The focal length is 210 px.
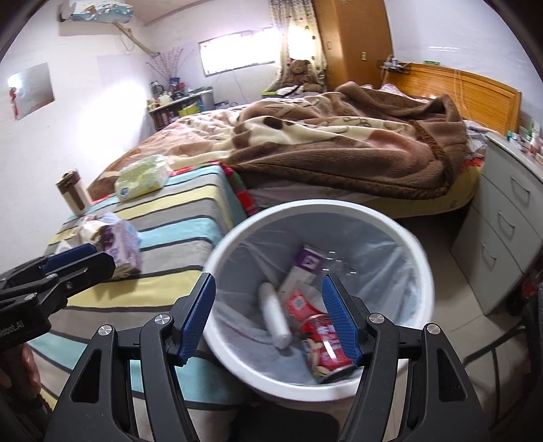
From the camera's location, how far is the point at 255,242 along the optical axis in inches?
10.80

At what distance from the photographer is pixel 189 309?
82 mm

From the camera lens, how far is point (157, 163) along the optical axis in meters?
0.416

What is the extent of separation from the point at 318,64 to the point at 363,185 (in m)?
2.272

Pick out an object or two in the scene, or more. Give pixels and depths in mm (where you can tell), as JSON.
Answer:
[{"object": "bin", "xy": [420, 265], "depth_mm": 166}, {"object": "purple box", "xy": [310, 261], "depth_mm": 288}, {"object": "brown flask", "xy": [73, 195]}, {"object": "white tube", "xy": [275, 314], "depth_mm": 266}, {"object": "red can", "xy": [322, 346], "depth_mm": 202}]

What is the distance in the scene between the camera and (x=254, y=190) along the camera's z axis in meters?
0.523

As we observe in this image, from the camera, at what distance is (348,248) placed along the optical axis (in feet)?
0.893

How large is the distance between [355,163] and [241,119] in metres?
0.580

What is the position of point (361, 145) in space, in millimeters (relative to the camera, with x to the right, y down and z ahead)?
(290, -245, 558)

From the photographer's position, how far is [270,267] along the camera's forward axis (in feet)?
1.002

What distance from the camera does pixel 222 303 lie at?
21.3cm

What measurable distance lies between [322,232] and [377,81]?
1951mm

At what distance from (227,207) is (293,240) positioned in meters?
0.161

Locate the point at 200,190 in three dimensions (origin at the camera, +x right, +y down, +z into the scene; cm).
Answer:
(-12.4, -6.6, 37.5)

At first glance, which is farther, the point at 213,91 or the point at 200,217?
the point at 213,91

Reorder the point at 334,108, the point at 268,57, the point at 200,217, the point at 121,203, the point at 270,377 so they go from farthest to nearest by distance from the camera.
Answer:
the point at 268,57 → the point at 334,108 → the point at 121,203 → the point at 200,217 → the point at 270,377

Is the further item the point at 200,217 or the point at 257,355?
the point at 200,217

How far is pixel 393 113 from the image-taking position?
0.684 meters
